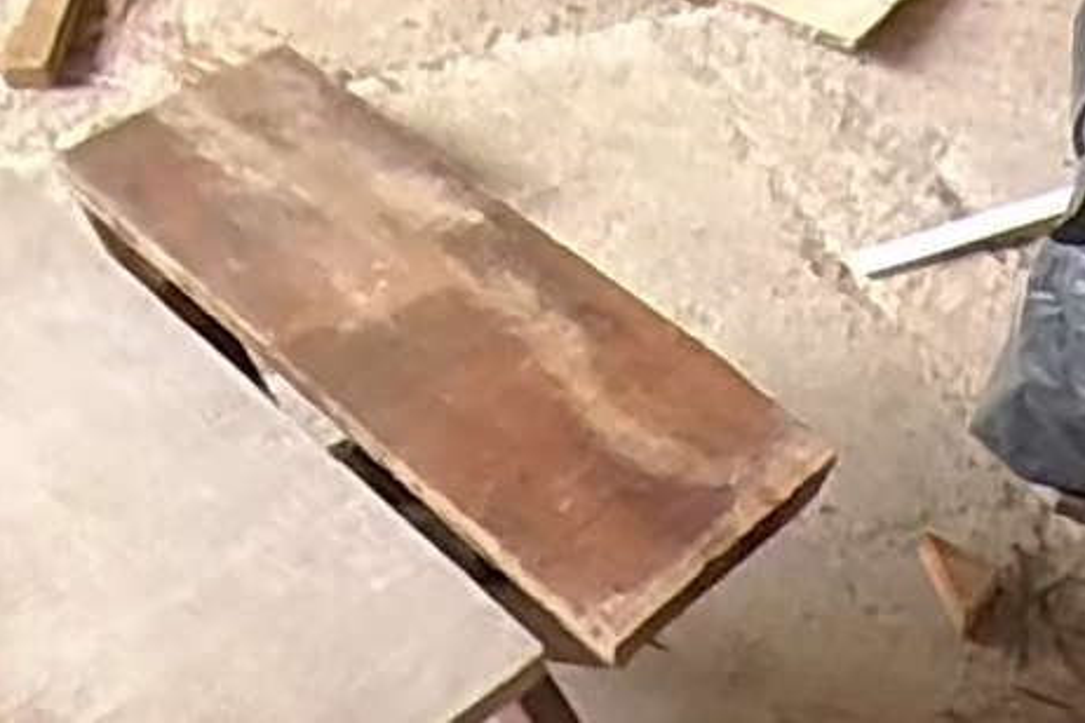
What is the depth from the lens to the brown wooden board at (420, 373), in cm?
65.4
